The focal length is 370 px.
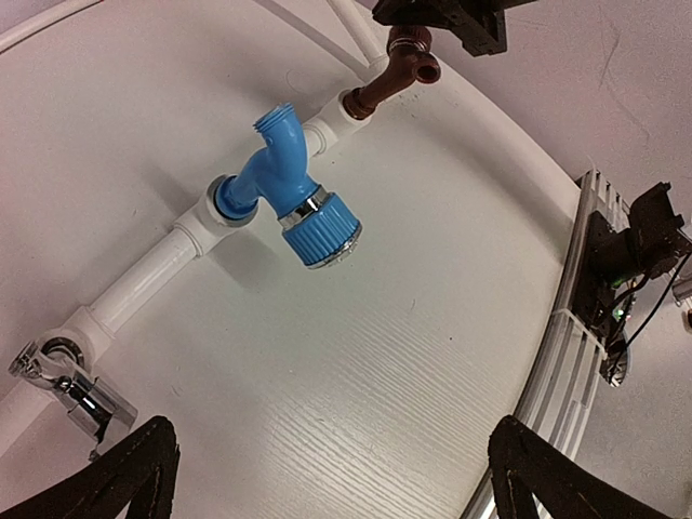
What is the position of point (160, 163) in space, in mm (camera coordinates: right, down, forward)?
(-153, -78, 289)

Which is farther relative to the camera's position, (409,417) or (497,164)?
(497,164)

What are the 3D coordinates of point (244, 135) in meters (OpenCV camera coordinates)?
(-0.086, -0.111, 0.328)

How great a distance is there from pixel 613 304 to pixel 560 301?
3.90 inches

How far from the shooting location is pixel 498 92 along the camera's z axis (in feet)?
1.664

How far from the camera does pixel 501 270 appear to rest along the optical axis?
366 millimetres

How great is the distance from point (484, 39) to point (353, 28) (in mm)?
233

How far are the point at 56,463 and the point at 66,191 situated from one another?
0.701 feet

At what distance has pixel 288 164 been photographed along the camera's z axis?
0.175 metres

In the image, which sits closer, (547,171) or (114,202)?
(114,202)

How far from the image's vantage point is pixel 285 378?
25.6cm

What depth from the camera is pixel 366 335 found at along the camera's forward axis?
0.290 metres

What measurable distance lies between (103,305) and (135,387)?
61mm

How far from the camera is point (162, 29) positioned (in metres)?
0.355

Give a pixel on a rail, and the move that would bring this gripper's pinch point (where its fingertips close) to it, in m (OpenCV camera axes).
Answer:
(559, 342), offset (0.243, 0.045, 0.250)

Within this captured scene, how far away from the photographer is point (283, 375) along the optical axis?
0.256 m

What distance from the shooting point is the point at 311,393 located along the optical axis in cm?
25.8

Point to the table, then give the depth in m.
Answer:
(411, 358), 0.294 m

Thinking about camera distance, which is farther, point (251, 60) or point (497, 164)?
point (497, 164)

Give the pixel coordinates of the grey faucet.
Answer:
(76, 387)
